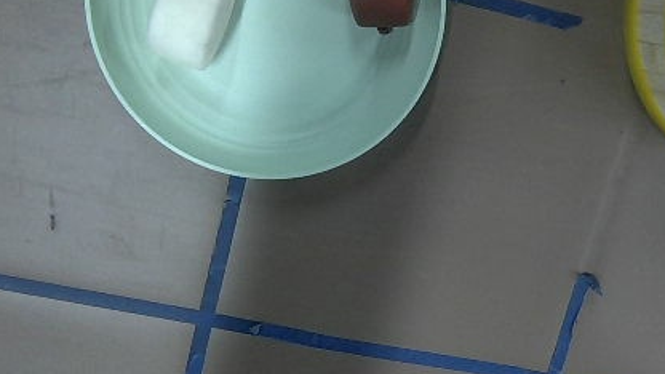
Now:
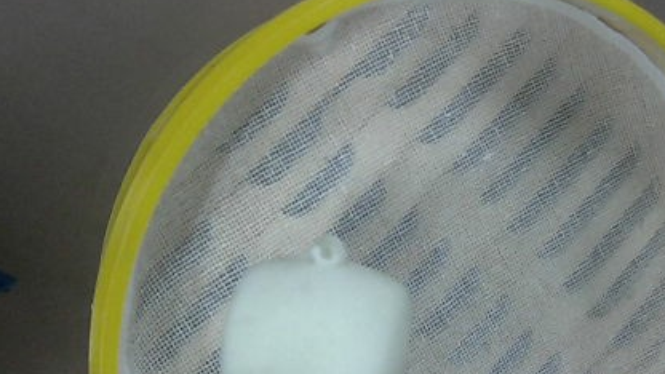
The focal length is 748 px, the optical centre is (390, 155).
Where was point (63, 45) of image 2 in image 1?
out of view
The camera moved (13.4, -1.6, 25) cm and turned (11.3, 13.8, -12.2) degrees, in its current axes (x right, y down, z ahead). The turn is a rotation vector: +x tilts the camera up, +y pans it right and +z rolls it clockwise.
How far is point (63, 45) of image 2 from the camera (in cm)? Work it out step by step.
Match in image 1: out of view, so can't triangulate
Depth by eye ~ 23.9 cm
